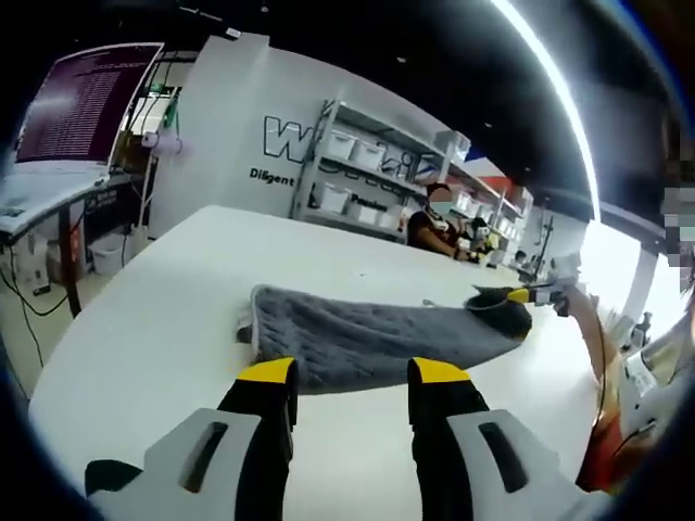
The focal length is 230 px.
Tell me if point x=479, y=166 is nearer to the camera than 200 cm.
no
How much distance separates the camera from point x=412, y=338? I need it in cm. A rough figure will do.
Close to 30 cm.
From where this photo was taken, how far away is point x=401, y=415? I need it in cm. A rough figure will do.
Point x=401, y=415 sits about 18 cm away.
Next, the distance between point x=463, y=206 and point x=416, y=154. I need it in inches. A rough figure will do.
Straight line: 40 in.
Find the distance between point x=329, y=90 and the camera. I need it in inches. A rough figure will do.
The camera is 89 in from point x=329, y=90.
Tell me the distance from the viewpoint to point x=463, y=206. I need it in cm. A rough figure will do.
Looks like 300 cm.
